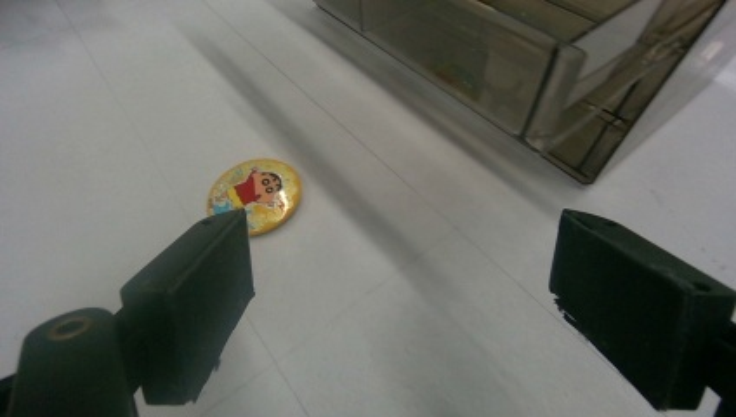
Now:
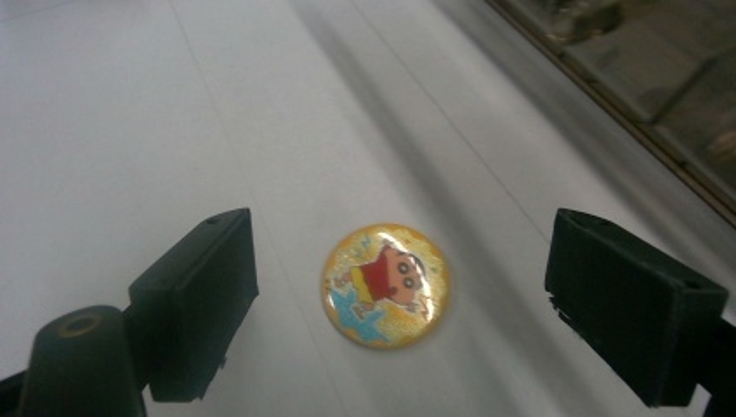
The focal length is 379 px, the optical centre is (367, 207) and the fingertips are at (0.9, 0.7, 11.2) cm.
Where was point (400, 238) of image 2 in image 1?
[263, 165]
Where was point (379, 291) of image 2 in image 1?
[248, 198]
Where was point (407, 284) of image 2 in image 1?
[268, 190]
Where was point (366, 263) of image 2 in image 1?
[238, 183]
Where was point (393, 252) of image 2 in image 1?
[259, 174]
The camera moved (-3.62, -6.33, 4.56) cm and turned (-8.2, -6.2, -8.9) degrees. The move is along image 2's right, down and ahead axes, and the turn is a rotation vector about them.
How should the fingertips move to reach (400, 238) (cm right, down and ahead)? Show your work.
Match in image 1: (263, 165)
Lens distortion: small
With the camera's turn undone = (263, 165) rotated by (8.2, 6.2, 8.9) degrees = (315, 98)
Disparity in y = 98 - 238 = -140 px
Pixels from centre = 98 - 207 = -109 px
Depth = (focal length × move down - pixels from centre × move ahead) / disparity = (379 × (-6.33) - (-109) × 4.56) / (-140) = (-2399.07 - (-497.04)) / (-140) = -1902.03 / (-140) = 13.6 cm
Right of the camera = (x - centre x) × depth / focal length = (400 - 367) × 13.6 / 379 = 1.2 cm
Down from the camera = (y - centre y) × depth / focal length = (238 - 207) × 13.6 / 379 = 1.1 cm
From the fingertips = (right, down, depth) - fingertips = (1.2, 1.1, 13.6) - (0.9, 0.7, 11.2) = (0.3, 0.4, 2.4) cm
Would closing now pinch that exact spot? no
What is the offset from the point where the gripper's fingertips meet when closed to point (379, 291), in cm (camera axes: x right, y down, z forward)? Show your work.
Match in image 1: (248, 198)
Lens distortion: small
With the camera's turn undone = (248, 198) rotated by (8.2, 6.2, 8.9) degrees = (297, 129)
Disparity in y = 129 - 291 = -162 px
Pixels from centre = 129 - 207 = -78 px
Depth = (focal length × move down - pixels from centre × move ahead) / disparity = (379 × (-6.33) - (-78) × 4.56) / (-162) = (-2399.07 - (-355.68)) / (-162) = -2043.39 / (-162) = 12.6 cm
Right of the camera = (x - centre x) × depth / focal length = (379 - 367) × 12.6 / 379 = 0.4 cm
Down from the camera = (y - centre y) × depth / focal length = (291 - 207) × 12.6 / 379 = 2.8 cm
From the fingertips = (right, down, depth) - fingertips = (0.4, 2.8, 12.6) - (0.9, 0.7, 11.2) = (-0.5, 2.1, 1.4) cm
Would closing now pinch that exact spot? no
